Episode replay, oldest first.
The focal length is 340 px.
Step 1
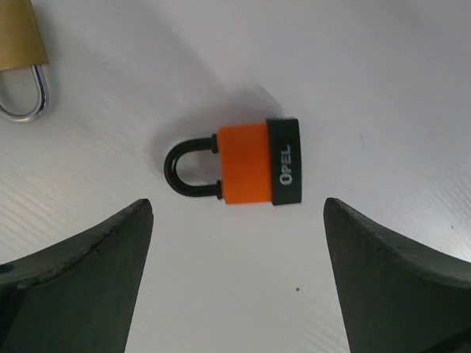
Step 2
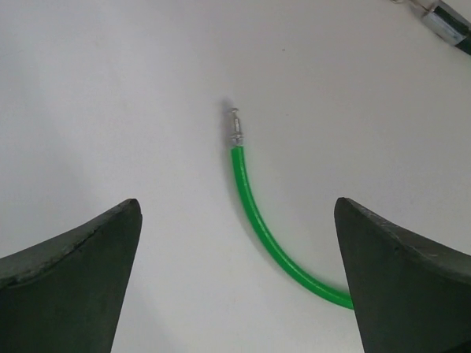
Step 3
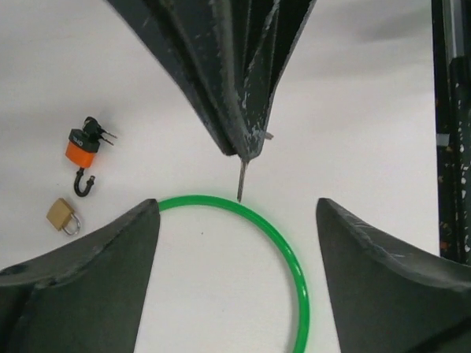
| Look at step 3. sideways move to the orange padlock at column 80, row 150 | left: 22.5 centimeters |
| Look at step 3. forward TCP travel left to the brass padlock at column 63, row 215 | 17.0 centimeters |
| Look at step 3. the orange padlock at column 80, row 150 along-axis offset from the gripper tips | 23.5 centimeters |
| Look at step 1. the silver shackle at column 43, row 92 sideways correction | left: 9.9 centimeters |
